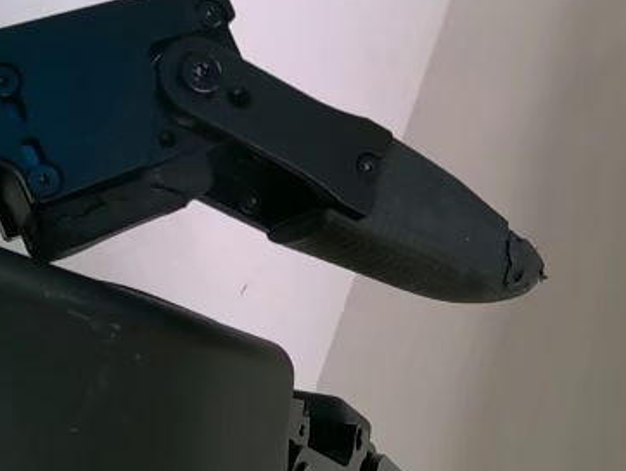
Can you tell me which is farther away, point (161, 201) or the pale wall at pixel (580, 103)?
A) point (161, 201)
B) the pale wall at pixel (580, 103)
B) the pale wall at pixel (580, 103)
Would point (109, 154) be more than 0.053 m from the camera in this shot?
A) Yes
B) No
A) Yes
